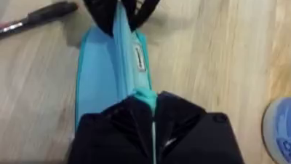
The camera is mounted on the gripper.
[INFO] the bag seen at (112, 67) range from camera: 0.25 m.
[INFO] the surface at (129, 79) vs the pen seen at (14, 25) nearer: The surface at (129, 79).
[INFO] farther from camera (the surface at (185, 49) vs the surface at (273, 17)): The surface at (273, 17).
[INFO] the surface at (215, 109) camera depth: 0.36 m.
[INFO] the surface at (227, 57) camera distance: 0.38 m.
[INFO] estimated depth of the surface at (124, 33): 0.23 m.
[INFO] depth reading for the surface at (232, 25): 0.40 m.
